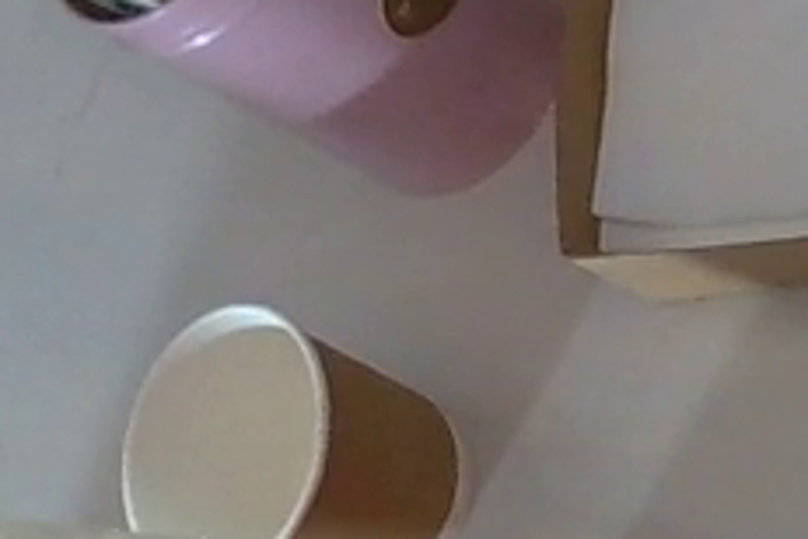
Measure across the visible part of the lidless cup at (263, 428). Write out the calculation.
Real span ≈ 11.0 cm
Opposite edges: (130, 413), (460, 451)
Span in pixels = √((460 − 130)² + (451 − 413)²) = 332 px
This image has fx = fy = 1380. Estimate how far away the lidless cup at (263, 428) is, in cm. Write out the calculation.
Distance = focal length × real span / span in pixels = 1380 × 11.0 / 332 = 45.7 cm
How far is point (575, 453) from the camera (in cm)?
45.7
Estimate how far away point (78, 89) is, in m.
0.693
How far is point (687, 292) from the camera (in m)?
0.441
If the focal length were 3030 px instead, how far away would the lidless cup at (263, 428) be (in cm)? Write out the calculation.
Distance = focal length × real span / span in pixels = 3030 × 11.0 / 332 = 100.4 cm
